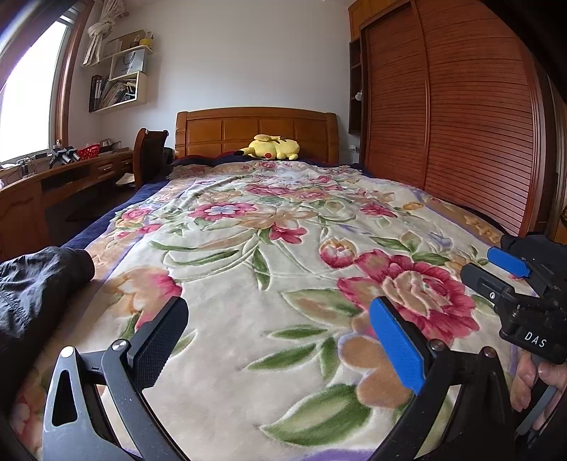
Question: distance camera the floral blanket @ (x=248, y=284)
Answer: The floral blanket @ (x=248, y=284) appears at a camera distance of 13.6 inches.

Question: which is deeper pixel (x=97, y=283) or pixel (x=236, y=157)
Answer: In this photo, of pixel (x=97, y=283) and pixel (x=236, y=157), the more distant one is pixel (x=236, y=157).

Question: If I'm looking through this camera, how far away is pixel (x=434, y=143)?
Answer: Judging by eye, pixel (x=434, y=143) is 34.6 inches from the camera.

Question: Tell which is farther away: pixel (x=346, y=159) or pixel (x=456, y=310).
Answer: Between pixel (x=346, y=159) and pixel (x=456, y=310), the one lying at greater depth is pixel (x=346, y=159).

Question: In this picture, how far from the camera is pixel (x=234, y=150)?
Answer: The distance from the camera to pixel (x=234, y=150) is 65.9 inches.

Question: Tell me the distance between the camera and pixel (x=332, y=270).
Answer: The camera sees pixel (x=332, y=270) at a depth of 15.5 inches.

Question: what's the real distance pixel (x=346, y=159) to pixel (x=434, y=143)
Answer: As the crow flies, pixel (x=346, y=159) to pixel (x=434, y=143) is 46.0 inches.

